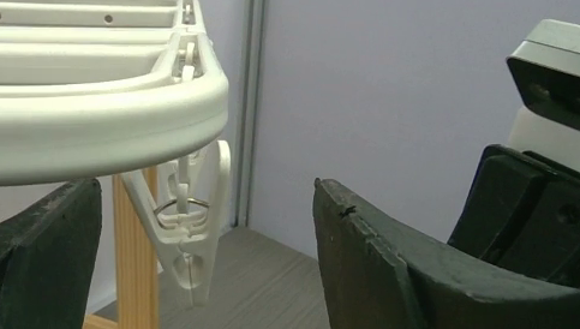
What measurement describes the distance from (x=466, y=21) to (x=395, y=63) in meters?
0.112

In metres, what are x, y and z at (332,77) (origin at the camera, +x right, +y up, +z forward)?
(0.065, 0.142, 0.849)

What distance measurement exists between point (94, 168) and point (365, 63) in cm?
75.3

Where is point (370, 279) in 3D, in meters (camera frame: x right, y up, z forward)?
(0.014, -0.021, 0.101)

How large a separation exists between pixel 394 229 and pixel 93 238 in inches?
3.04

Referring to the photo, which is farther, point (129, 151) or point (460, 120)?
point (460, 120)

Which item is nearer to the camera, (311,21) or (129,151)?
(129,151)

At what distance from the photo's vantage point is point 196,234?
15.1 centimetres

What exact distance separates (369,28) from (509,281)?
2.462 ft

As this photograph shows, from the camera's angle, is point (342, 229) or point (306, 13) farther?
point (306, 13)

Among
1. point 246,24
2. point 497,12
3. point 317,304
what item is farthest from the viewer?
point 246,24

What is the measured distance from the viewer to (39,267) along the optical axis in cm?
9.2

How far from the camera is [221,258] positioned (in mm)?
894

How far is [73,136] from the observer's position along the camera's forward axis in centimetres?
8.6

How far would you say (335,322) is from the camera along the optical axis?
0.422ft

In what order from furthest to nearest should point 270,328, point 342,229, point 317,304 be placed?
1. point 317,304
2. point 270,328
3. point 342,229

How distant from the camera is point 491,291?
73mm

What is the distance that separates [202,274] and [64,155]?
0.079 m

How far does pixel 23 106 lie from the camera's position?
0.271ft

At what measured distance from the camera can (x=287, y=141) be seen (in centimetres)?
92.8

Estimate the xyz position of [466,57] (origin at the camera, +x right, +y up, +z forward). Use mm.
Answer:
(237, 148, 736)

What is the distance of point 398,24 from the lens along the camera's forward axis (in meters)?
0.770
